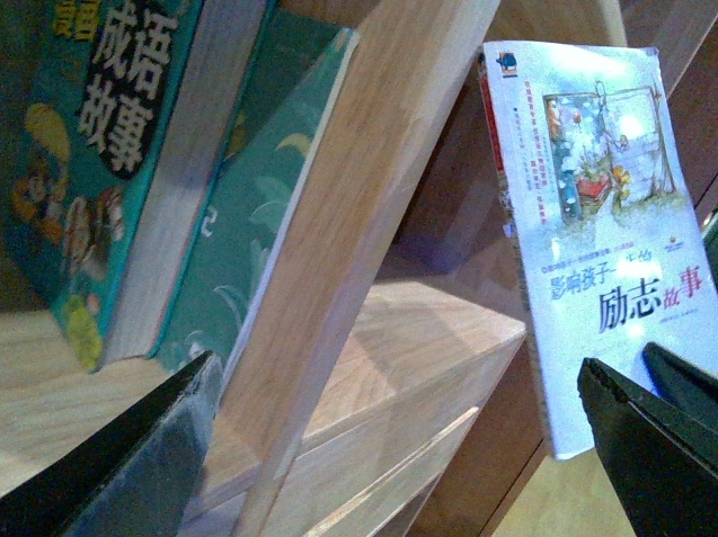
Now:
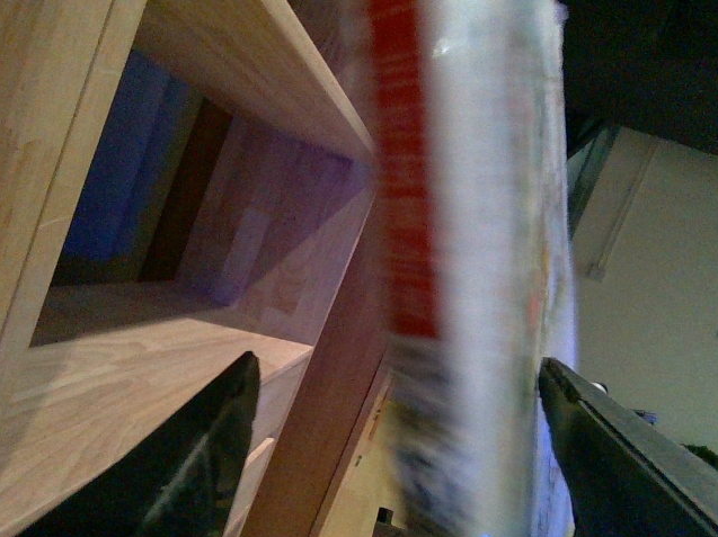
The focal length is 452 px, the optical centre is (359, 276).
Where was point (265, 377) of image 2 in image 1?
[489, 348]
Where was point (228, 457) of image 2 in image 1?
on the gripper
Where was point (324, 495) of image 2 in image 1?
[518, 474]
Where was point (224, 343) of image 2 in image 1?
[450, 310]
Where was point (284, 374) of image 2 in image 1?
[504, 347]
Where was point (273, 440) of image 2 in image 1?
[477, 410]
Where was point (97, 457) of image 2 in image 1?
[372, 391]
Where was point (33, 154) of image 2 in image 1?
[421, 129]
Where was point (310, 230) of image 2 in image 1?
hidden
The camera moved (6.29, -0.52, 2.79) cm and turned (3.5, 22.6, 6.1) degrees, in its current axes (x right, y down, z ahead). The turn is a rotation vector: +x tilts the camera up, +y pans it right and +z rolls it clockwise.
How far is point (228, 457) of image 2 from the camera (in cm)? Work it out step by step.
Same point in image 1: it moves with the camera, so can't triangulate
Depth ~ 8.6 cm
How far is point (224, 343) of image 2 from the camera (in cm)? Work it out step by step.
Same point in image 1: (450, 310)
Lens distortion: small
With the camera's turn undone = (450, 310) rotated by (-3.5, -22.6, -6.1) degrees = (274, 338)
Shift in x = 274 - 224 = 50 px
Pixels from centre = 274 - 359 = -85 px
Depth = (focal length * move right - pixels from centre * move ahead) / shift = (452 * 6.29 - (-85) * 2.79) / 50 = (2843.08 - (-237.15)) / 50 = 3080.23 / 50 = 61.6 cm
